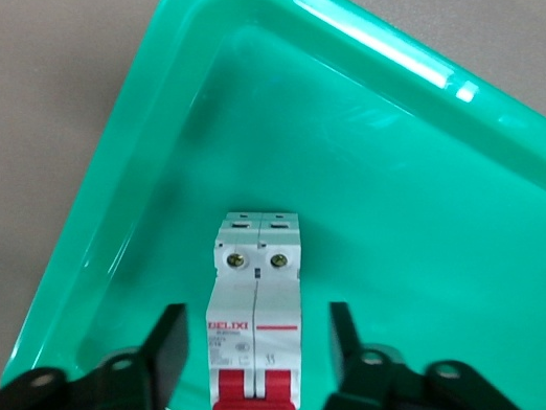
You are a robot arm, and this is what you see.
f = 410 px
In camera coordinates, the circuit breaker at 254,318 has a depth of 13.8 cm.
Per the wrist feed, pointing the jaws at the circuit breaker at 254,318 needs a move up.
